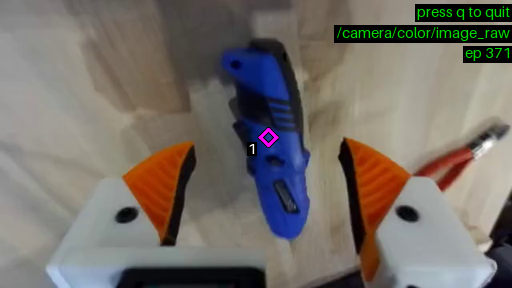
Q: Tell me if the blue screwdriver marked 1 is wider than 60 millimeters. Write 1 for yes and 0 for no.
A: 0
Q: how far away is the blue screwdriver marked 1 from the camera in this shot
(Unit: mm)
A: 221 millimeters
